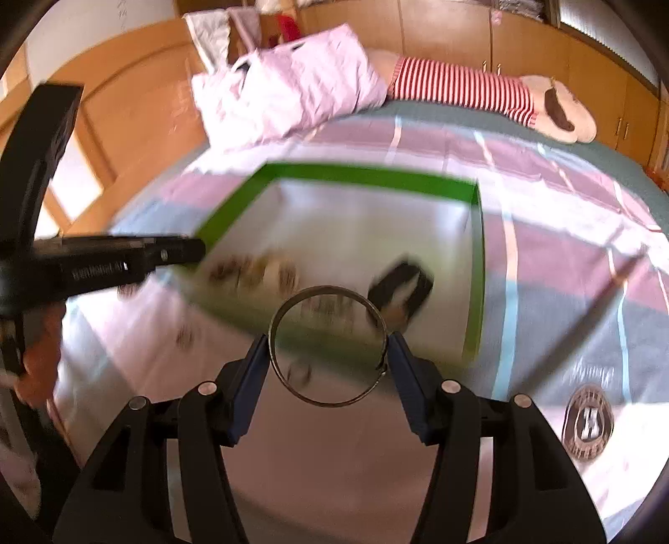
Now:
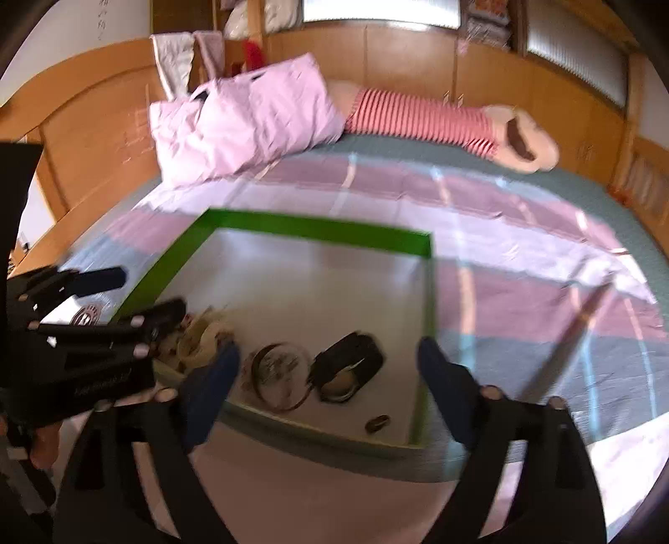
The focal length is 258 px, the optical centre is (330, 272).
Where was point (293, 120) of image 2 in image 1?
[337, 86]
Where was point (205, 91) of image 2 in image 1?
[246, 62]
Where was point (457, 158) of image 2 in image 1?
[498, 125]
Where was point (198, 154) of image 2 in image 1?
[245, 120]
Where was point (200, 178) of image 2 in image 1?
[249, 142]
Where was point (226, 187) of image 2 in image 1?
[276, 149]
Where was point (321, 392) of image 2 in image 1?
[375, 320]
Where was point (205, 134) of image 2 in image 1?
[251, 101]
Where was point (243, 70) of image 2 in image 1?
[281, 42]
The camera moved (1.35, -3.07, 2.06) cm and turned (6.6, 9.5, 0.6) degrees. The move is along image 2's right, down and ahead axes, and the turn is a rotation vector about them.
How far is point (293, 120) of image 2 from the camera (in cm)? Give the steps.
Match in image 1: (337, 86)
Lens distortion: too large to triangulate
Depth by eye ≈ 59.1 cm
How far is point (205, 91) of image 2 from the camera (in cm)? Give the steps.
Match in image 1: (246, 62)
Lens distortion: too large to triangulate
Depth by eye ≈ 53.5 cm
